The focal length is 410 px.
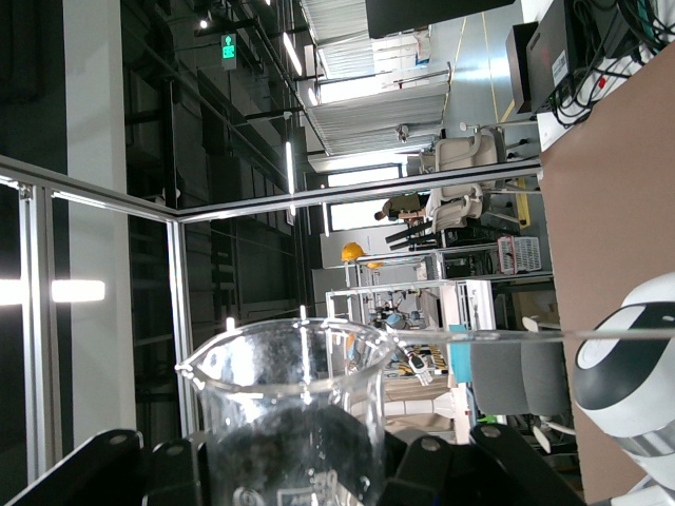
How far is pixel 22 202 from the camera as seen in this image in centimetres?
78.0

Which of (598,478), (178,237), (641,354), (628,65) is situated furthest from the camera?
(178,237)

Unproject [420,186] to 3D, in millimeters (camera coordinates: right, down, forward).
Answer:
(238, -204, 1212)

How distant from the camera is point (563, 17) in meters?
0.84

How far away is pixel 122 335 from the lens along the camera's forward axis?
7.559ft

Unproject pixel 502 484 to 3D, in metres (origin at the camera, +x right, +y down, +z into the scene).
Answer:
(0.037, 0.053, 0.092)

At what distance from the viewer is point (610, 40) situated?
0.73m

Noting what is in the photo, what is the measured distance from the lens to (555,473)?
0.09 metres

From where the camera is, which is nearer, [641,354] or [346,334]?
[346,334]

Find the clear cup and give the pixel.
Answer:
(286, 405)

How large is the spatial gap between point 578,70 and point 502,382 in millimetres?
1589

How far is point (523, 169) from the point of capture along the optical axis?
3.813 feet

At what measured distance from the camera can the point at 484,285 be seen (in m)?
2.29

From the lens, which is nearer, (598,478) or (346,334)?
(346,334)

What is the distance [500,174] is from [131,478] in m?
1.22

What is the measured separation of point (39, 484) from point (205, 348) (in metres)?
0.04

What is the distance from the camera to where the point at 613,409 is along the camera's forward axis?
0.30 metres

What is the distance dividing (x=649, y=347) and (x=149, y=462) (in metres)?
0.33
